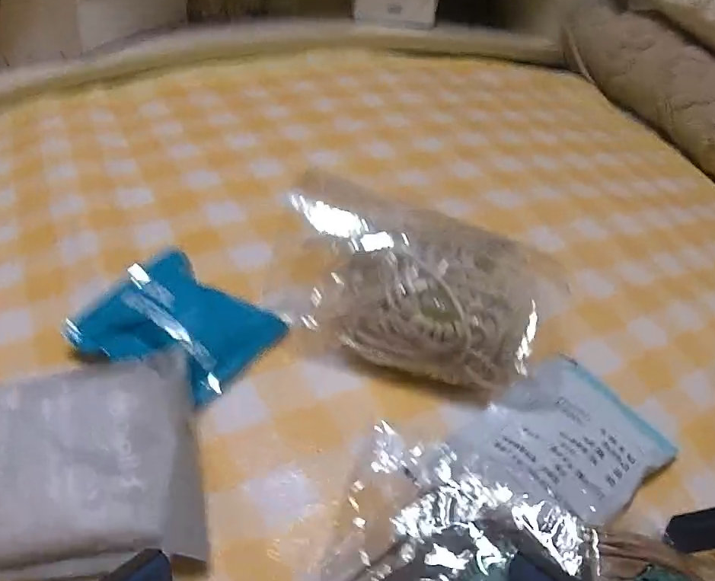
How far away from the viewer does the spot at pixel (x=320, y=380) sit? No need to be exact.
9 inches
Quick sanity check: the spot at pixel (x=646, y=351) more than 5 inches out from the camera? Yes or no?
yes
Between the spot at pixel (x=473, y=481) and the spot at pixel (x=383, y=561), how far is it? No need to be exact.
2 inches
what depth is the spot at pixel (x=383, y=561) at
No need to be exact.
6 inches
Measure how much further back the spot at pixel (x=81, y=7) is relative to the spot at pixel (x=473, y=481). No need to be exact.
9 inches
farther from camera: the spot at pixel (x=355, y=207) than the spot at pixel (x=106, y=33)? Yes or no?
no
